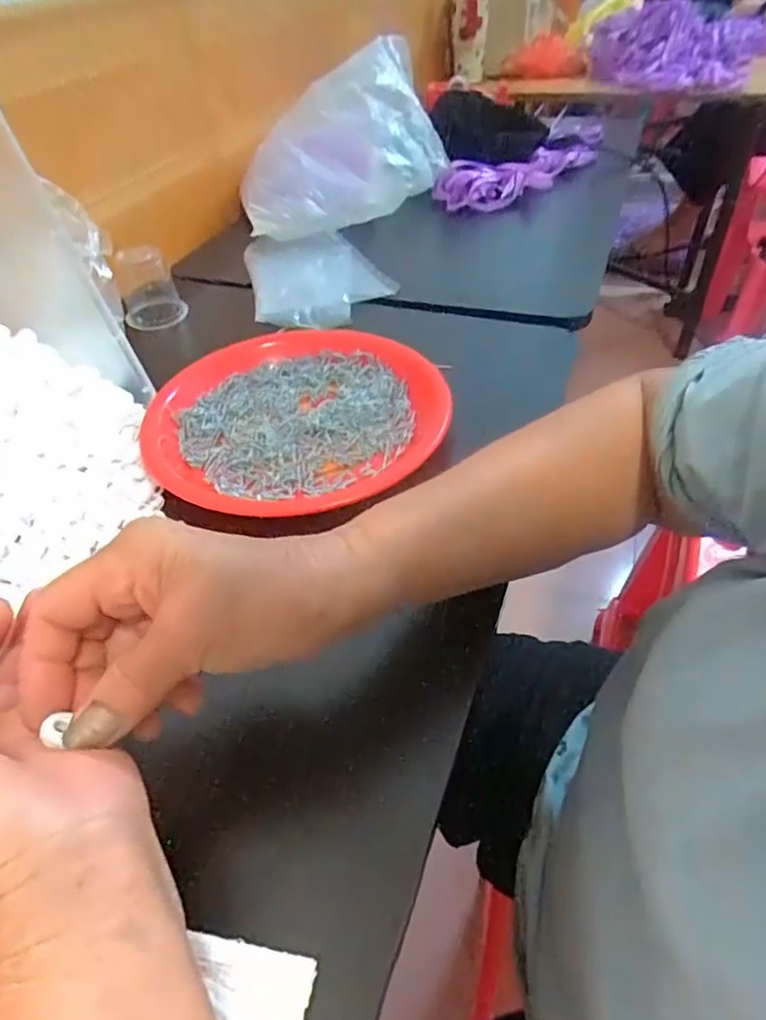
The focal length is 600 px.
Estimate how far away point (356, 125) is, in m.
0.695
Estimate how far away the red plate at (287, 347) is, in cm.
46.5
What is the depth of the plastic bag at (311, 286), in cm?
65.4
